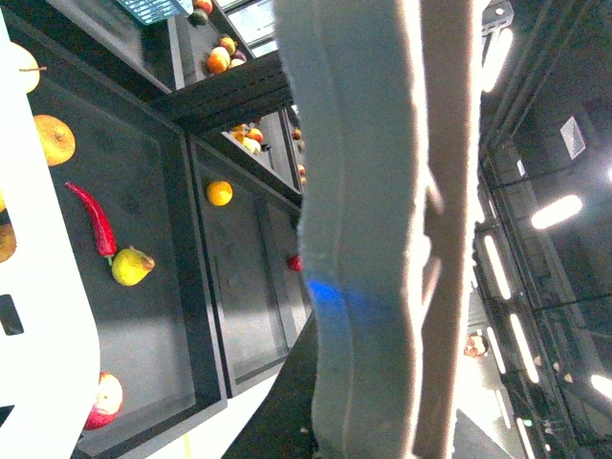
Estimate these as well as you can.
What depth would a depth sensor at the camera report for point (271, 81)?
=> Somewhere near 991 millimetres.
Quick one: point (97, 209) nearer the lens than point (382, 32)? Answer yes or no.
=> no
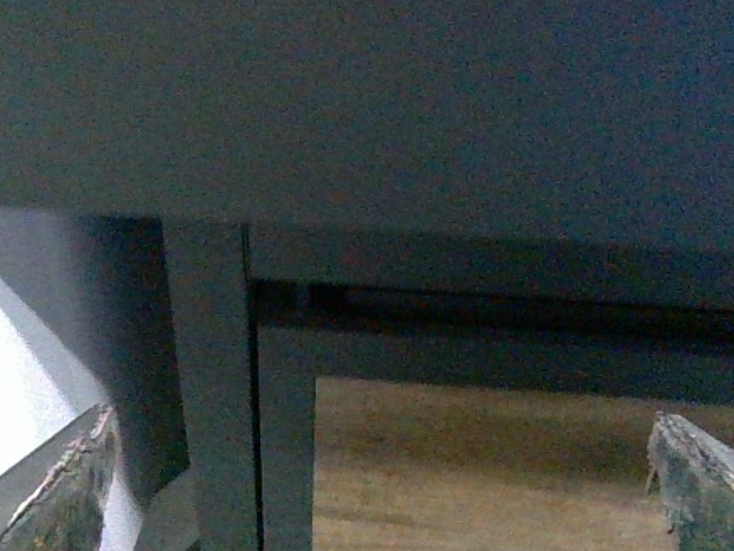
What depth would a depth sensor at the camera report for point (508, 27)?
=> Somewhere near 185 millimetres.
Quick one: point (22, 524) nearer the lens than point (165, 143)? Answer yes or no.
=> yes
